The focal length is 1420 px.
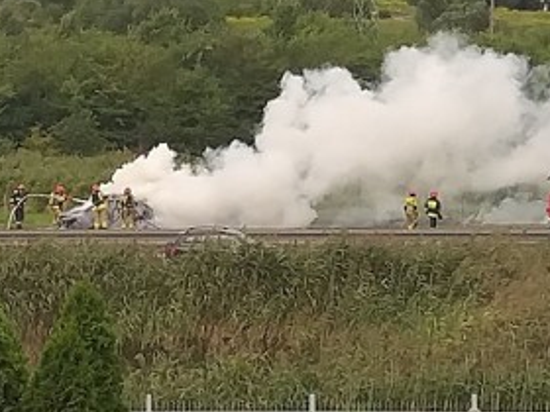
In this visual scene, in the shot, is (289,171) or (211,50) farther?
(211,50)

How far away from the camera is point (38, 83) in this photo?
5142 centimetres

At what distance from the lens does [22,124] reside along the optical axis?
50.7m

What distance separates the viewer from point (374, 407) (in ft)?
72.5

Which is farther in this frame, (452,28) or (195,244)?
(452,28)

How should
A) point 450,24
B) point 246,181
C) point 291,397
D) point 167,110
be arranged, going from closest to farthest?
point 291,397, point 246,181, point 167,110, point 450,24

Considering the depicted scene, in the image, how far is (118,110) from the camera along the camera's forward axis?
50314 mm

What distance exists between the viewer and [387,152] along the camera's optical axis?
39.7 metres

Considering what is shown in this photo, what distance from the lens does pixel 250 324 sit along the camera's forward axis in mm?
27294

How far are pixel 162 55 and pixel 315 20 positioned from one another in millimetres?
7698

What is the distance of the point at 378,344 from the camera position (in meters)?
25.5

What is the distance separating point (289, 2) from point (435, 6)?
8.84 m

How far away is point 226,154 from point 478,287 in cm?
1338

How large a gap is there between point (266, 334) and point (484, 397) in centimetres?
610

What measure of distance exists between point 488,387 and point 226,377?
435cm

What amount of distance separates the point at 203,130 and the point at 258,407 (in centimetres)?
2794

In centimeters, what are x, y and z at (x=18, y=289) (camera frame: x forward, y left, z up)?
(2854, 496, -160)

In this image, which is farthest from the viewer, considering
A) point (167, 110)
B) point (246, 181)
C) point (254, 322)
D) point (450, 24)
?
point (450, 24)

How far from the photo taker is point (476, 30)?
60.0 m

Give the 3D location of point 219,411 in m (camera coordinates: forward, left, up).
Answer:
(21.11, 0.79, -2.97)

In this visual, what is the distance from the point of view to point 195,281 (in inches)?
1116

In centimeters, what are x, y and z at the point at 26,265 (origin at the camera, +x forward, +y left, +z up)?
(2911, 491, -117)

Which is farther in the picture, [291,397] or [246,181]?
[246,181]
